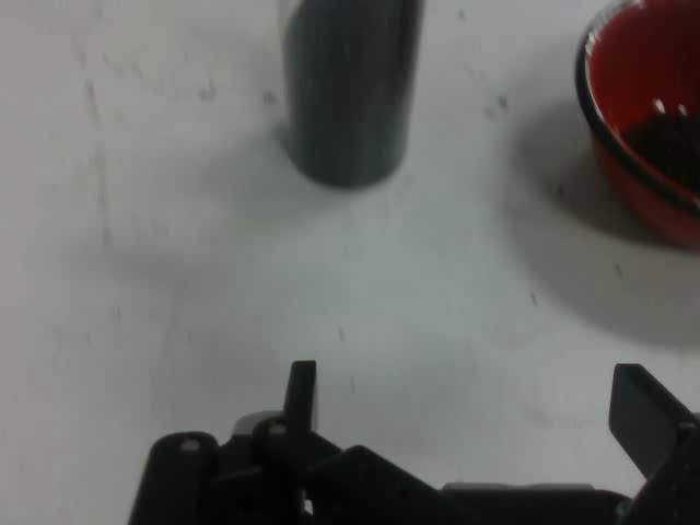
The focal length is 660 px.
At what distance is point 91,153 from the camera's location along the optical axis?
35.0cm

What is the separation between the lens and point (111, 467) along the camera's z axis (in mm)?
266

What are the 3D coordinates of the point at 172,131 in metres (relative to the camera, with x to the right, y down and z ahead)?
(-0.096, -0.070, 0.359)

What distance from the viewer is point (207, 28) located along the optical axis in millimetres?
402

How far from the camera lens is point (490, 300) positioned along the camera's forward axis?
1.016ft

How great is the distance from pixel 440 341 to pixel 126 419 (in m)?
0.138

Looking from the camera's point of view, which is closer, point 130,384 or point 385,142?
point 130,384

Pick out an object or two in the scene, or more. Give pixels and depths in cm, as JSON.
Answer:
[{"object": "bowl", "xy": [645, 121], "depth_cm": 35.6}, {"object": "jar", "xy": [350, 94], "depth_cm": 28.9}]

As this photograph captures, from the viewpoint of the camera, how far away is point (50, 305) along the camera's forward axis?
0.303 m

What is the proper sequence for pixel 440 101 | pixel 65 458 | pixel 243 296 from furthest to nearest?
pixel 440 101, pixel 243 296, pixel 65 458

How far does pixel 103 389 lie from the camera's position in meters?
0.283

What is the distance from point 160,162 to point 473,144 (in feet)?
0.548

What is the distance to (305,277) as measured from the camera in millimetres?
314

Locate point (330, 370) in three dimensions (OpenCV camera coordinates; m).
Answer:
(-0.009, 0.048, 0.290)

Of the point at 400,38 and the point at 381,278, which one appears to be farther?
the point at 381,278

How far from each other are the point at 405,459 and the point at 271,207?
141mm

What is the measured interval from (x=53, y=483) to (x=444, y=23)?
328 mm

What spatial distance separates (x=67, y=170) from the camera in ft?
1.128
